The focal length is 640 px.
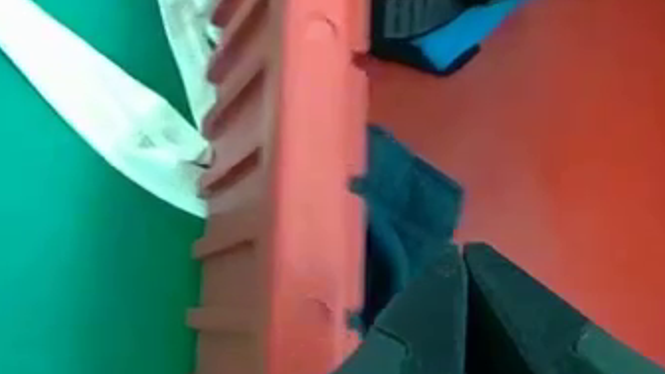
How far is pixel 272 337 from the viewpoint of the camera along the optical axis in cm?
13.2

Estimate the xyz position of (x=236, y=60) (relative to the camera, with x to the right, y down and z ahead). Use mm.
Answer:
(-44, -60, 306)

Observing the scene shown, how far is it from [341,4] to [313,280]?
64mm

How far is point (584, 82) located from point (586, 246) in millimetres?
120

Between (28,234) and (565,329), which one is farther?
(28,234)

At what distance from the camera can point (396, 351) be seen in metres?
0.07

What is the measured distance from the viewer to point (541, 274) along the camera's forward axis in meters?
0.41

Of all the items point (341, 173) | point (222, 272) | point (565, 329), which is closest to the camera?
point (565, 329)

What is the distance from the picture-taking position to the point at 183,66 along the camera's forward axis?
34.2cm

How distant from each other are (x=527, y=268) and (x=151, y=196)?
0.767ft

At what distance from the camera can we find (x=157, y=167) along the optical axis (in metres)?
0.33

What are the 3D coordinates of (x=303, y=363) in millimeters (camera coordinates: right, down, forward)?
(-6, 36, 133)

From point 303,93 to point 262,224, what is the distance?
0.099ft

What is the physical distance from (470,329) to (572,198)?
37.5cm

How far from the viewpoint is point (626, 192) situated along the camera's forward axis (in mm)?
452

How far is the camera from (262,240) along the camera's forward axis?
14.0 cm

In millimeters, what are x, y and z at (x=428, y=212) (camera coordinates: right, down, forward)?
(50, 13, 330)

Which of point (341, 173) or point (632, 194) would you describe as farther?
point (632, 194)

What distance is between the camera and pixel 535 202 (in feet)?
1.37

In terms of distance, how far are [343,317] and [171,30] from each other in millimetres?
247

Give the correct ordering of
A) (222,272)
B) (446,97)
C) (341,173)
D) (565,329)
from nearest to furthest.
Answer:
(565,329), (341,173), (222,272), (446,97)

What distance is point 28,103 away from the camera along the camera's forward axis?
0.31m

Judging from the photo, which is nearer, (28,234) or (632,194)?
(28,234)
